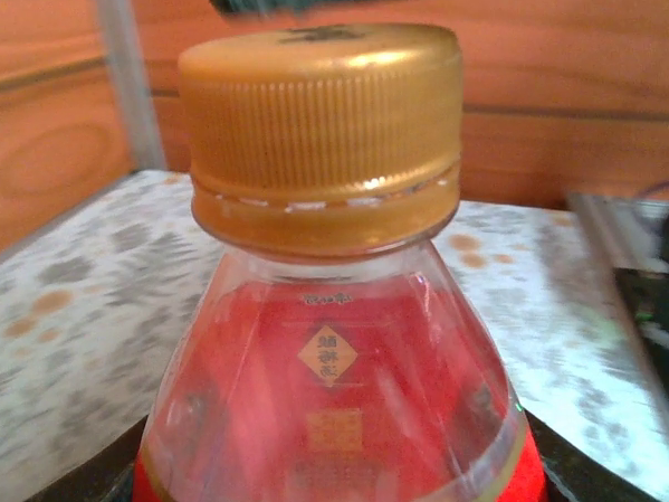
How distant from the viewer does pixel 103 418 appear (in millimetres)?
344

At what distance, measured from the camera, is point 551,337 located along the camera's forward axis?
0.418 meters

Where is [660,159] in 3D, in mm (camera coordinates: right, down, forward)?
(465, -130, 618)

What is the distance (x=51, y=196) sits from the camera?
65.1 centimetres

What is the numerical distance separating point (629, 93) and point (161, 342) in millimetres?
657

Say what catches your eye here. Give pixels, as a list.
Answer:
- golden-brown cap (324, 138)

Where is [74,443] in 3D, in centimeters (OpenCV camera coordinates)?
(-19.7, 14.5, 32.5)

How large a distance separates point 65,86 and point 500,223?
0.668 metres

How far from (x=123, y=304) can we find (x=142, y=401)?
0.141 m

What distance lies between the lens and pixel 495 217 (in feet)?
2.028

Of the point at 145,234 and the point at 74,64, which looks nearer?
the point at 145,234

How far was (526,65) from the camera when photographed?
23.19 inches

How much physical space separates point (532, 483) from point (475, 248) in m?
0.499

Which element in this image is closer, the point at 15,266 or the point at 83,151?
the point at 15,266

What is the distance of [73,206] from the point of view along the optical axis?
68.8 cm

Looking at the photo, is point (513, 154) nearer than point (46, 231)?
No

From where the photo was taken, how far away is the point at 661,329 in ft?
1.308

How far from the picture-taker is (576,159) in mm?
643
